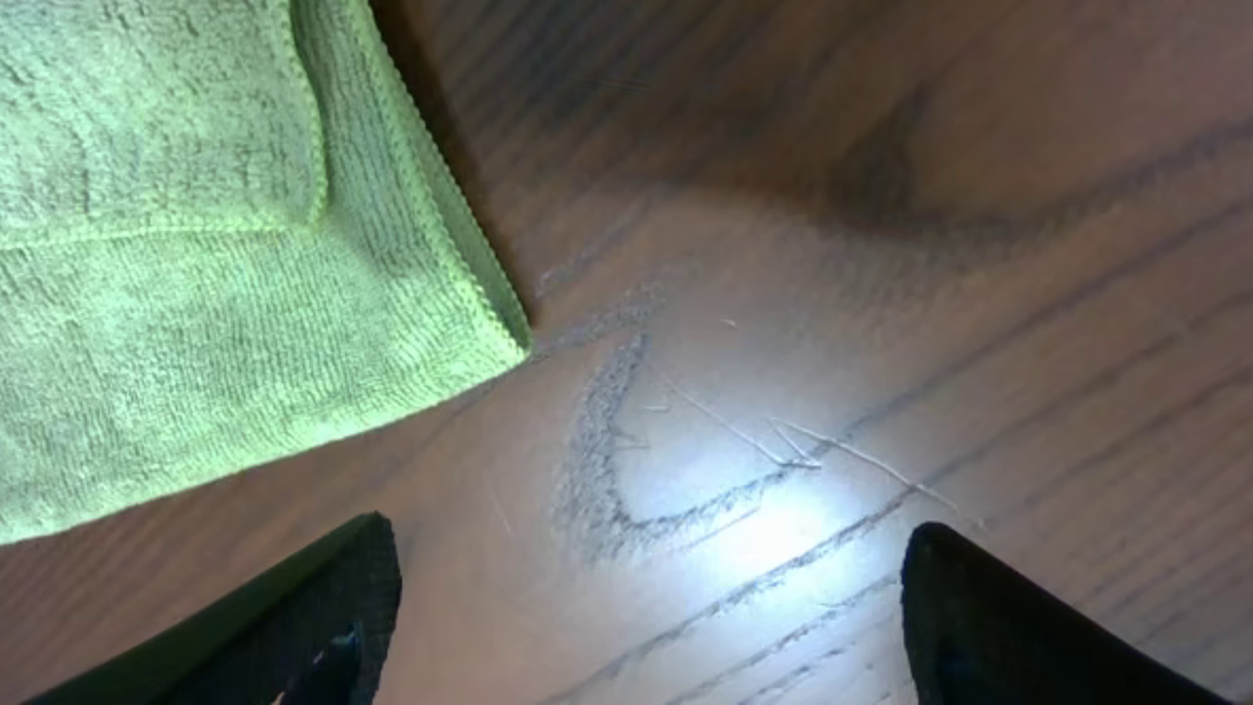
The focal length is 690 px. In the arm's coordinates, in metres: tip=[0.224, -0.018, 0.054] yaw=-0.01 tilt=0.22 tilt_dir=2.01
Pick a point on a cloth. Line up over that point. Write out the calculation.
Cloth: at (244, 295)
Going straight down, the gripper lands at: (676, 403)
Error right in the image ≈ -0.101 m
Error up in the image ≈ 0.024 m
Image right, in the arm's axes = (cos(yaw), sin(yaw)) = (cos(-0.01), sin(-0.01)) = (1.000, -0.010)
Image up, in the arm's axes = (-sin(yaw), cos(yaw)) = (0.010, 1.000)
Move = error right * image right + error up * image up = -0.101 * (1.000, -0.010) + 0.024 * (0.010, 1.000) = (-0.101, 0.025) m
New position = tip + move = (0.224, -0.018) + (-0.101, 0.025) = (0.123, 0.007) m
Length of the move = sqrt((-0.101)^2 + 0.025^2) = 0.104 m
Lined up before the move (within 0.02 m)? 0.104 >= 0.02, so no
